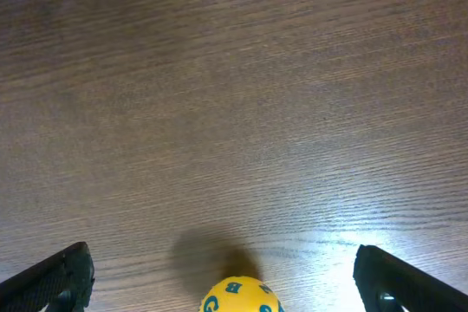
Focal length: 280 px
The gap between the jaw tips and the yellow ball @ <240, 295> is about 12 cm.
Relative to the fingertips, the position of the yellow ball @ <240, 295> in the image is lower.
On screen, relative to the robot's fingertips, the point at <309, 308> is lower.
